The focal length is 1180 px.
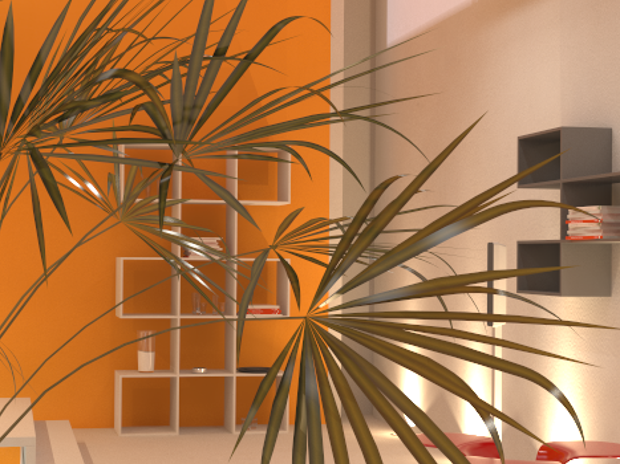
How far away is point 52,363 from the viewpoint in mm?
8188

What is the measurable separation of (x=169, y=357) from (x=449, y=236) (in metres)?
6.22

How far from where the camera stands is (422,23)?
26.6 ft

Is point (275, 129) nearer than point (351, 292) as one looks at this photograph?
Yes

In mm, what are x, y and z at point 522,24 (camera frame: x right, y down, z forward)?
(1164, -1144, 6573)

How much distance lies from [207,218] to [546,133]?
11.0 ft

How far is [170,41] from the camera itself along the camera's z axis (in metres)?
8.44

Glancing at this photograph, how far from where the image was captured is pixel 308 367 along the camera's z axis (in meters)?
2.33

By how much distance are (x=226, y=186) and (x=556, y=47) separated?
3029mm

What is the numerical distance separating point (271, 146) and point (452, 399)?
15.7ft

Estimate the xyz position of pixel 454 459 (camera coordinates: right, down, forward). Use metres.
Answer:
(0.26, 0.41, 2.14)

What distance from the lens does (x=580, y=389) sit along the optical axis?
19.2 ft

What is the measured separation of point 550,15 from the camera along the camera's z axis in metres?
6.25

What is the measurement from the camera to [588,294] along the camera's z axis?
556cm

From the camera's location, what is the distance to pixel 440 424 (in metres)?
7.71

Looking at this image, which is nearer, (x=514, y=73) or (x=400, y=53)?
(x=514, y=73)

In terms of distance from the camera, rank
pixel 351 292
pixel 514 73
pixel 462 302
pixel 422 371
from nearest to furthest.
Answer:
pixel 422 371 < pixel 514 73 < pixel 462 302 < pixel 351 292

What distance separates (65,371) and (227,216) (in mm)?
1588

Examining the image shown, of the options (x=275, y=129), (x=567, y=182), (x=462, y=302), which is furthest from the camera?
(x=462, y=302)

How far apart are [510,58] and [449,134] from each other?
0.99 metres

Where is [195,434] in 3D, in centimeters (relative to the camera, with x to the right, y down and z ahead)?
(-79, 139, 807)

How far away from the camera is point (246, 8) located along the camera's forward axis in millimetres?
8584

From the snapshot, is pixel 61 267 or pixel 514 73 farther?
pixel 61 267
